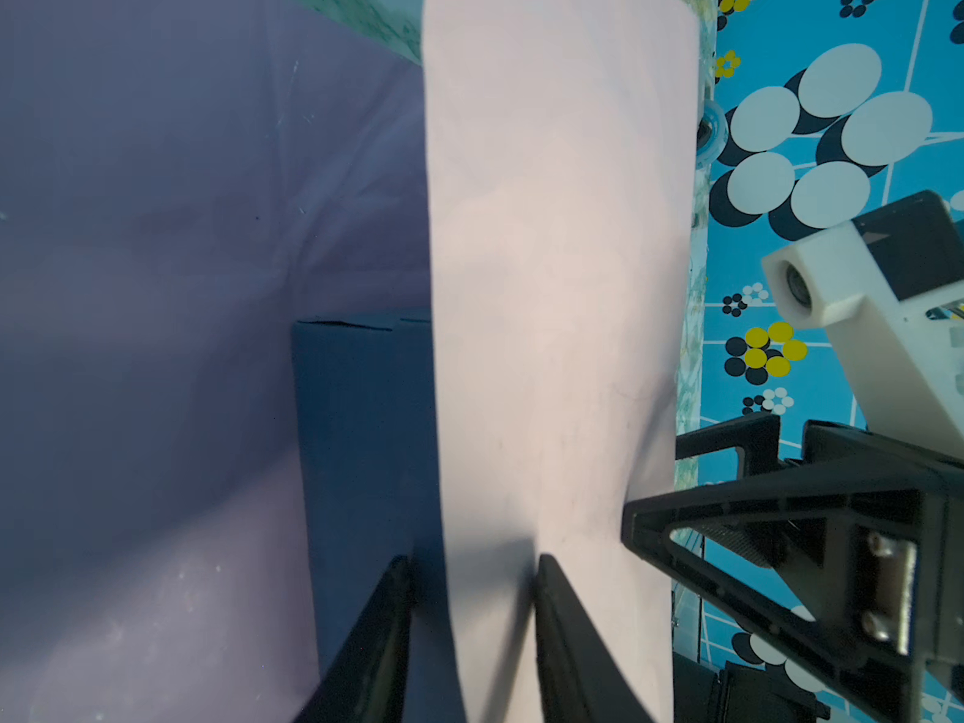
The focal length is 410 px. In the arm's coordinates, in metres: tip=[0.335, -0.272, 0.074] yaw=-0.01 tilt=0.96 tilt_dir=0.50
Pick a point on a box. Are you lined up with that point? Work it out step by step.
Box: pixel (360, 445)
Spot straight below the gripper: (467, 578)
Error right in the picture ~ -0.010 m
Error up in the picture ~ 0.027 m
Picture right, in the arm's axes = (cos(yaw), sin(yaw)) = (cos(-0.01), sin(-0.01)) = (1.000, -0.010)
Picture up, in the arm's axes = (-sin(yaw), cos(yaw)) = (0.010, 1.000)
Move = error right * picture right + error up * picture up = -0.010 * (1.000, -0.010) + 0.027 * (0.010, 1.000) = (-0.010, 0.027) m
Target = tip + move = (0.335, -0.272) + (-0.010, 0.027) = (0.325, -0.245) m
Length of the move = sqrt((-0.010)**2 + 0.027**2) = 0.029 m
Lined up (within 0.02 m)? 0.029 >= 0.02, so no
